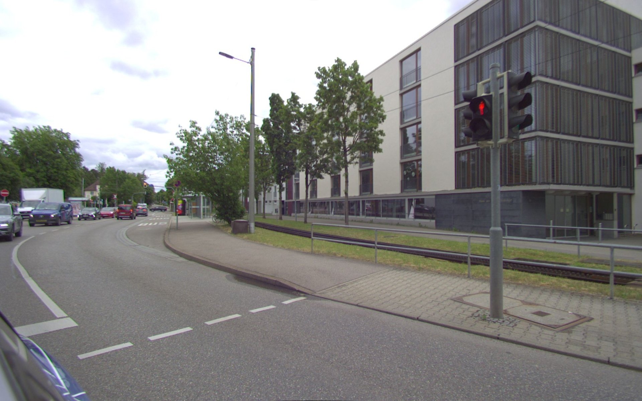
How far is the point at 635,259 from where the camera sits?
9.66m

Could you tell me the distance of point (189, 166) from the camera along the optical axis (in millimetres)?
19567

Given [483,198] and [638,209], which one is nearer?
[483,198]

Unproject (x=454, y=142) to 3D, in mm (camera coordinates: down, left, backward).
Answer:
(-3547, -8961, -21535)

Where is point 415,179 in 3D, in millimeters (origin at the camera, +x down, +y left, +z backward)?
(-1665, -8470, -28359)

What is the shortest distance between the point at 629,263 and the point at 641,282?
6.64 ft

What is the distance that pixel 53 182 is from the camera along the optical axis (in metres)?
66.0

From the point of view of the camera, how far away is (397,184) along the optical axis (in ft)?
88.8

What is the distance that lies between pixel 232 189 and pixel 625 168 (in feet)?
76.3

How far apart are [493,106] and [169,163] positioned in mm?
18483

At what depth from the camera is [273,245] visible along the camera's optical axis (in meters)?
12.2

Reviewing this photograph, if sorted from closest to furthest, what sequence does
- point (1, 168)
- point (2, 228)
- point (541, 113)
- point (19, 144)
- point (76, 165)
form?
point (2, 228), point (541, 113), point (1, 168), point (19, 144), point (76, 165)

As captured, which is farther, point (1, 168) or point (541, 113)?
point (1, 168)

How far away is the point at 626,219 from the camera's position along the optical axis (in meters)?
20.4

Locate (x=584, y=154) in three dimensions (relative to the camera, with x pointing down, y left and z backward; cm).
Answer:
(-234, -1441, -1790)

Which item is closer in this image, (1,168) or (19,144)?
(1,168)

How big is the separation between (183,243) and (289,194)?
38776 mm

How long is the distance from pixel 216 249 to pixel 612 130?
22.5 meters

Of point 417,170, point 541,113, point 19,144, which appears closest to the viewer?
point 541,113

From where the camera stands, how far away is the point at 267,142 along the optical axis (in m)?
33.7

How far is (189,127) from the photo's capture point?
20499mm

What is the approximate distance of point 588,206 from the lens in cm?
1837

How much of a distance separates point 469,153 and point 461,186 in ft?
6.73
